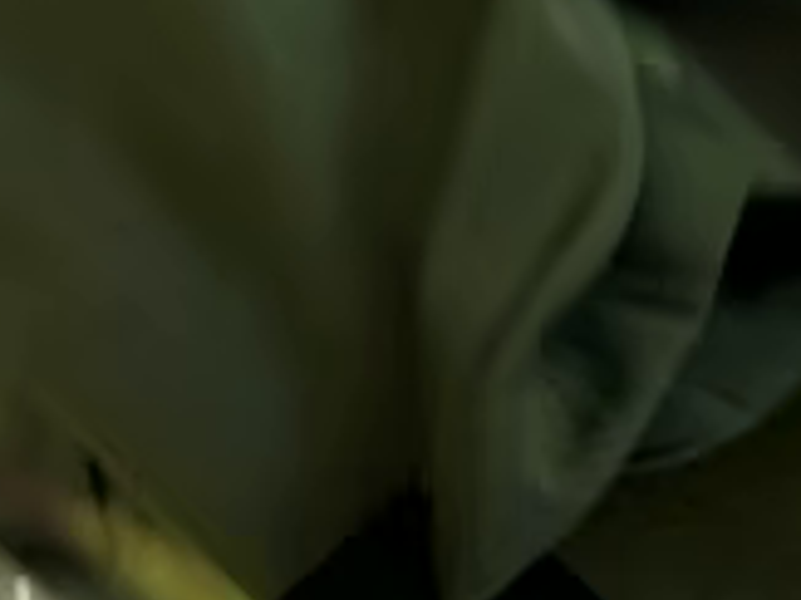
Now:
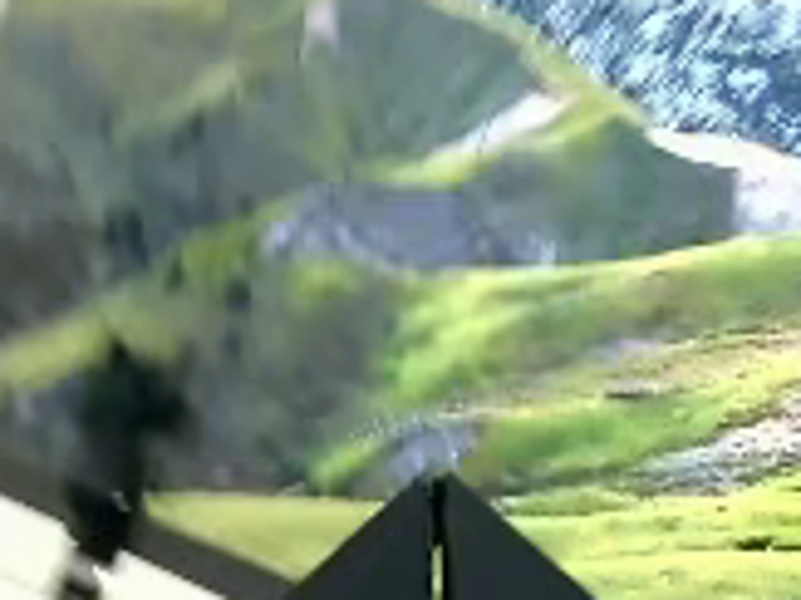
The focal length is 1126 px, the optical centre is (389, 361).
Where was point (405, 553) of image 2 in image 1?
on the gripper
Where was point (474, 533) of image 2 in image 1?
on the gripper
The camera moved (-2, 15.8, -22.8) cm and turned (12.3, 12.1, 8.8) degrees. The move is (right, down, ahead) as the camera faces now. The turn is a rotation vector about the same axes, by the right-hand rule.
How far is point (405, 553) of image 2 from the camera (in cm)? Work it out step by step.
In image 1: it moves with the camera, so can't triangulate
Estimated depth ≈ 13.7 cm
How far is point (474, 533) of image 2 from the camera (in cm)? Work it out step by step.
In image 1: it moves with the camera, so can't triangulate
Estimated depth ≈ 14.3 cm
